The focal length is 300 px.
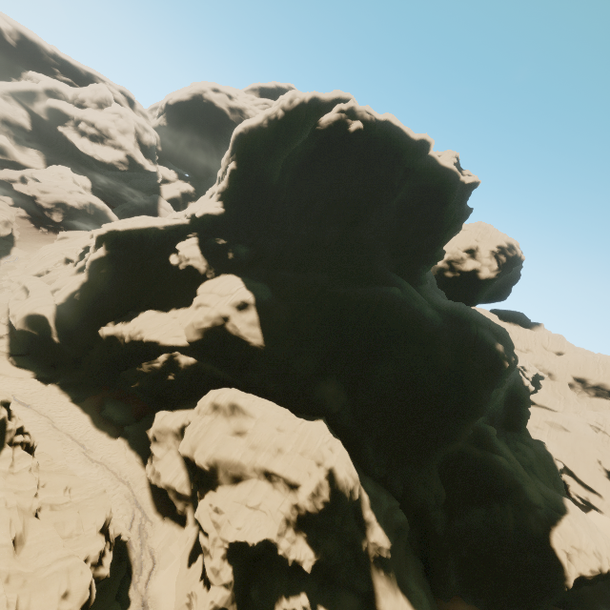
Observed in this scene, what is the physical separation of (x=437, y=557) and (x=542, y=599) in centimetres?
894

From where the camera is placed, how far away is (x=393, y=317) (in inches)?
1491

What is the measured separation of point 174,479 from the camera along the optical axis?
25031 mm

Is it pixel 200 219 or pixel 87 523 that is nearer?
pixel 87 523

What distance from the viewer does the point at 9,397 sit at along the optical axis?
568 inches

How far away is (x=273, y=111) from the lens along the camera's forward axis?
3647 cm

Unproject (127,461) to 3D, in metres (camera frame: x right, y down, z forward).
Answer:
(-16.34, 14.41, 28.03)

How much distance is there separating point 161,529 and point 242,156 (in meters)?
38.6

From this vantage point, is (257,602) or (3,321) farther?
(3,321)

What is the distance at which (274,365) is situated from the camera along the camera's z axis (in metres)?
32.8

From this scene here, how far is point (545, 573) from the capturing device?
1111 inches

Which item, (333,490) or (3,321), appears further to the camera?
(3,321)

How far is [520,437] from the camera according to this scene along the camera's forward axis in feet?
156

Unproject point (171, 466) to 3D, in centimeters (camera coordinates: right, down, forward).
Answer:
(-1129, 1361, 2570)

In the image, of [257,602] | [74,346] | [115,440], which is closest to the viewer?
[257,602]

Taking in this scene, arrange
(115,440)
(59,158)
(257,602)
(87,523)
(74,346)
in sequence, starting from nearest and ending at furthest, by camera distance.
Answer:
1. (87,523)
2. (257,602)
3. (115,440)
4. (74,346)
5. (59,158)

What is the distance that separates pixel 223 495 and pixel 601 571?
119 ft

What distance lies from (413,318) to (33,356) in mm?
44622

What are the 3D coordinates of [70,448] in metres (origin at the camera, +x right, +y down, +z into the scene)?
(-20.83, 12.72, 27.05)

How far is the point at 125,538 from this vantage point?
19453mm

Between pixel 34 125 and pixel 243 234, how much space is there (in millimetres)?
80646

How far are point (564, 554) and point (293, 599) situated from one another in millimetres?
27473

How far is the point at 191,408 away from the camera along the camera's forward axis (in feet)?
96.6
